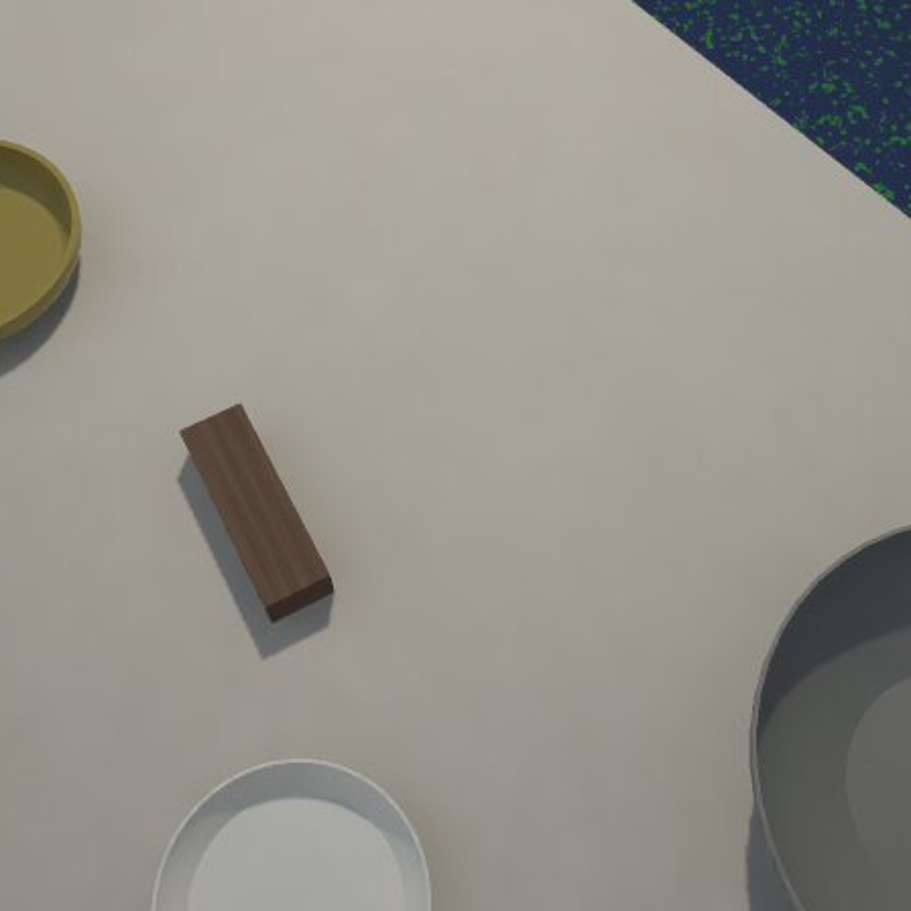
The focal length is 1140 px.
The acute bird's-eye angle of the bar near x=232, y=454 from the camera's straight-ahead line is 29°.
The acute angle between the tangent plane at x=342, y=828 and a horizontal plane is 0°.
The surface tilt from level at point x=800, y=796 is 35°.
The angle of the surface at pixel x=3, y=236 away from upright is 90°.
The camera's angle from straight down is 25°.
